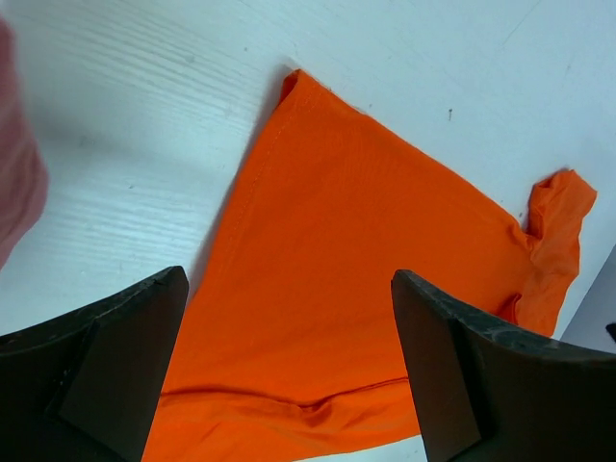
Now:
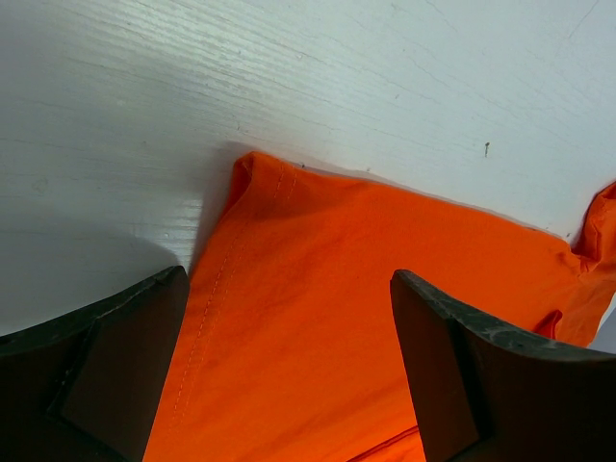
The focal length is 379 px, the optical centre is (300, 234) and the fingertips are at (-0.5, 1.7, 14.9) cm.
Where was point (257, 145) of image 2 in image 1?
[302, 65]
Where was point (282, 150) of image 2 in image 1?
[317, 74]
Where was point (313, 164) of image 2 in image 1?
[335, 90]
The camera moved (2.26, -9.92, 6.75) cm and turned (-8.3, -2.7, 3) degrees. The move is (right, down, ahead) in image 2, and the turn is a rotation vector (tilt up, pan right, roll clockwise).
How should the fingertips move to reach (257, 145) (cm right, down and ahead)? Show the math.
Match in image 1: (302, 65)
Lens distortion: small
Without the rotation = (302, 65) rotated by (8.3, 2.7, -3) degrees = (310, -6)
Disparity in y = -6 − 145 = -151 px
Pixels from centre = -6 − 234 = -240 px
Depth = (focal length × move down − pixels from centre × move ahead) ÷ disparity = (379 × (-9.92) − (-240) × 6.75) ÷ (-151) = (-3759.68 − (-1620)) ÷ (-151) = -2139.68 ÷ (-151) = 14.2 cm
Right of the camera = (x − centre x) × depth ÷ focal length = (257 − 300) × 14.2 ÷ 379 = -1.6 cm
Down from the camera = (y − centre y) × depth ÷ focal length = (145 − 234) × 14.2 ÷ 379 = -3.3 cm
Offset = (right, down, depth) − fingertips = (-1.6, -3.3, 14.2) − (-0.5, 1.7, 14.9) = (-1.1, -5.0, -0.7) cm
If I closed now, would that point be between the fingertips? no
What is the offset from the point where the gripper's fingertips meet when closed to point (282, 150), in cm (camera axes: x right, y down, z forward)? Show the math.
Match in image 1: (317, 74)
Lens distortion: small
Without the rotation = (317, 74) rotated by (8.3, 2.7, -3) degrees = (326, 3)
Disparity in y = 3 − 150 = -147 px
Pixels from centre = 3 − 234 = -231 px
Depth = (focal length × move down − pixels from centre × move ahead) ÷ disparity = (379 × (-9.92) − (-231) × 6.75) ÷ (-147) = (-3759.68 − (-1559.25)) ÷ (-147) = -2200.43 ÷ (-147) = 15.0 cm
Right of the camera = (x − centre x) × depth ÷ focal length = (282 − 300) × 15.0 ÷ 379 = -0.7 cm
Down from the camera = (y − centre y) × depth ÷ focal length = (150 − 234) × 15.0 ÷ 379 = -3.3 cm
Offset = (right, down, depth) − fingertips = (-0.7, -3.3, 15.0) − (-0.5, 1.7, 14.9) = (-0.2, -5.0, 0.1) cm
If I closed now, would that point be between the fingertips? no
